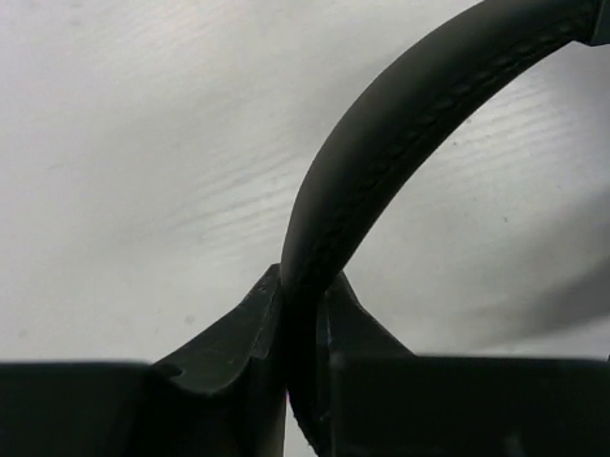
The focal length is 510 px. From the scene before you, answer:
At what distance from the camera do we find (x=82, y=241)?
25.6 centimetres

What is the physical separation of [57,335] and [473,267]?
22.4 cm

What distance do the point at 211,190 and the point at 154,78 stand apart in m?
0.055

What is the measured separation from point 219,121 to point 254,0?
5.2 cm

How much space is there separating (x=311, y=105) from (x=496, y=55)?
14.2cm

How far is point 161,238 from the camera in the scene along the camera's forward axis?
0.251m

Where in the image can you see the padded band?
(425, 96)

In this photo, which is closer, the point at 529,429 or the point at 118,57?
the point at 529,429

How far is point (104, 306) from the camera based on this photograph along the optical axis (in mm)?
271

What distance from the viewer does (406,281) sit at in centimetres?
24.6

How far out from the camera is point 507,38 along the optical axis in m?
0.079

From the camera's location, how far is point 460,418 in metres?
0.032

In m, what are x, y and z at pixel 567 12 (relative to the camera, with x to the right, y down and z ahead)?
(0.042, -0.035, 0.079)

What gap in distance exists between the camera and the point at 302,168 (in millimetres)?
228

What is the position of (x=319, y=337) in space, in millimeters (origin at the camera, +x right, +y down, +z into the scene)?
(3, 20, 91)

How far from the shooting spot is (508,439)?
3.1 cm

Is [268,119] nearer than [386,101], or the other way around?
[386,101]

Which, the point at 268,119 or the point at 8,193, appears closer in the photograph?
the point at 268,119
